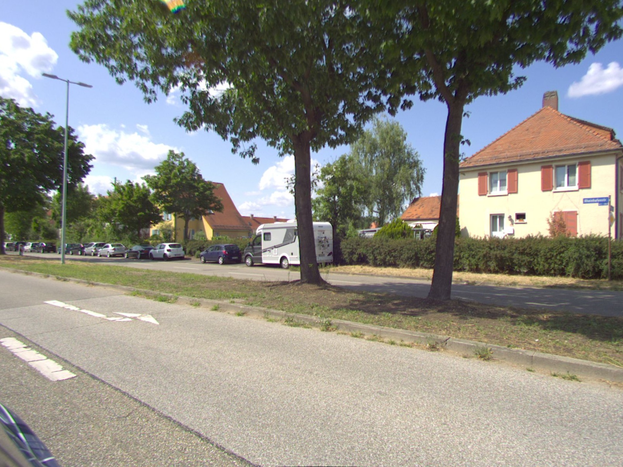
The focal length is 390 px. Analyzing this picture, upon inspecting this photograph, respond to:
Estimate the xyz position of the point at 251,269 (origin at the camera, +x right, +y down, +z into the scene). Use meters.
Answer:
(-3.73, 2.22, 24.35)

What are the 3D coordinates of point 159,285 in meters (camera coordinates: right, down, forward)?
(-4.50, 1.49, 11.66)

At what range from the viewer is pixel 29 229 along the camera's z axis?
75.6 m

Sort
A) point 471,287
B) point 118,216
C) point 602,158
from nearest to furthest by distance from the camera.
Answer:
point 471,287 → point 602,158 → point 118,216

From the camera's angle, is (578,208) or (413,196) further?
(413,196)

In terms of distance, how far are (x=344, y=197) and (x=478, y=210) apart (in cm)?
887

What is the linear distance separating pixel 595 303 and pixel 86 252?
50437mm

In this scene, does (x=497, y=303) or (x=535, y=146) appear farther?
(x=535, y=146)

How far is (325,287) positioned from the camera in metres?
10.3

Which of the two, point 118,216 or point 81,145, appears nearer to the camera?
point 81,145

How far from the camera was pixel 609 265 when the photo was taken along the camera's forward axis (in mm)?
14009

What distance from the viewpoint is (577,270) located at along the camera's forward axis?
14.8m

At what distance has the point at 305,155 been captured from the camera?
1041 cm

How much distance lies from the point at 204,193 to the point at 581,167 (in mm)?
30175

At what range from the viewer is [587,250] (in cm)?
1450

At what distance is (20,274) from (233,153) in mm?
13018

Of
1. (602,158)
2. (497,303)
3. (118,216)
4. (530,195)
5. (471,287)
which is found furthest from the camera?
(118,216)

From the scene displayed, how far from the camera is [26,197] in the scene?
2919 cm

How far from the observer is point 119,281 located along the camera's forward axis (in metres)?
12.9

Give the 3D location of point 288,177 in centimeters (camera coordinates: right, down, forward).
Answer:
(-61, -147, 1055)

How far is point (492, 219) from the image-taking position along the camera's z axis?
81.3ft

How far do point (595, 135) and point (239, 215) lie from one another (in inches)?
1934

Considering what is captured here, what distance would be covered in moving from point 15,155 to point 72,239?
2935cm
